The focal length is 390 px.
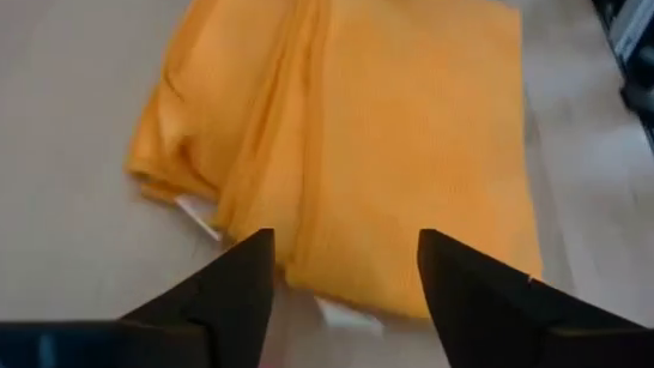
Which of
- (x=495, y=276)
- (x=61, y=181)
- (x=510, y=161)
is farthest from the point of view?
(x=510, y=161)

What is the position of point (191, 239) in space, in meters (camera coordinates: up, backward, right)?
(-0.018, -0.127, -0.045)

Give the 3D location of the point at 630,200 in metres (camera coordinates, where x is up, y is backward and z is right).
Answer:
(-0.012, -0.283, 0.219)

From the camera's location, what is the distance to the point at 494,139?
0.644ft

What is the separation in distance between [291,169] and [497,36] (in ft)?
0.54

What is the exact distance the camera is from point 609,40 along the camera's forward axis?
1.323 feet

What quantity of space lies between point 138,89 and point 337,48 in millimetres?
84

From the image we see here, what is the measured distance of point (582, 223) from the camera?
0.24 meters

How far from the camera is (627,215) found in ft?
0.90

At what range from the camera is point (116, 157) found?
4.96 inches

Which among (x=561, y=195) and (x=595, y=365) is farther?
(x=561, y=195)

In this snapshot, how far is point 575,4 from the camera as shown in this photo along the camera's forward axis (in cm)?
40.0

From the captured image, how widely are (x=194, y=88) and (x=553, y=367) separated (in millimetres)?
135

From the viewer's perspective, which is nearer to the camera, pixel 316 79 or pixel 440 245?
pixel 440 245

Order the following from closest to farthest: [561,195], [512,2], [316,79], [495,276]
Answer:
[495,276], [316,79], [561,195], [512,2]

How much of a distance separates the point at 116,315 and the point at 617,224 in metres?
0.30

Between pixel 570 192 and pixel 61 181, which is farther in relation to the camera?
pixel 570 192

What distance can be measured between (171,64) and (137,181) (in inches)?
1.94

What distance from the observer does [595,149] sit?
0.955 feet

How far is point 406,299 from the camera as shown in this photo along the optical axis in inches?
5.62

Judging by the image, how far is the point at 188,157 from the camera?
0.14 m

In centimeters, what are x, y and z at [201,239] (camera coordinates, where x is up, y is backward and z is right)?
(-1.8, -12.9, -4.2)

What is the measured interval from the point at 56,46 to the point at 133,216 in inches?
2.66
